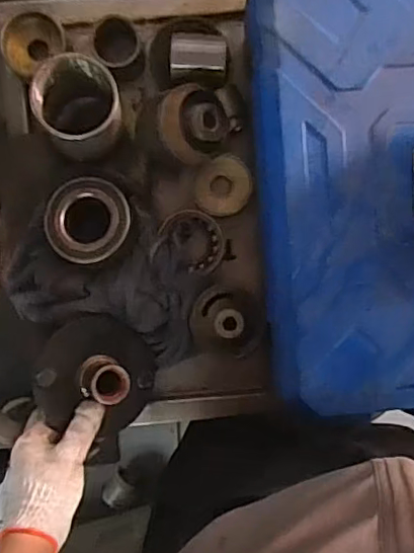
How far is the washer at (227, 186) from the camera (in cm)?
61.0
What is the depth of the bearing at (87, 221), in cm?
54.7
